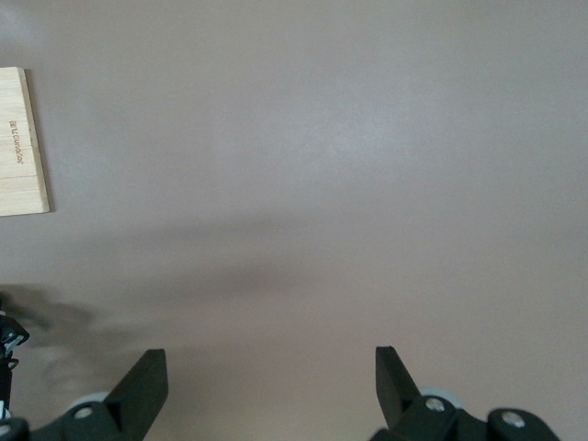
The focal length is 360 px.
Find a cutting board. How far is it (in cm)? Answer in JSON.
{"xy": [23, 193], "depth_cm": 59.2}
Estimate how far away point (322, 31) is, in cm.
57.5
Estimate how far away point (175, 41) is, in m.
0.576
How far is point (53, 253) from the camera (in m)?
0.624
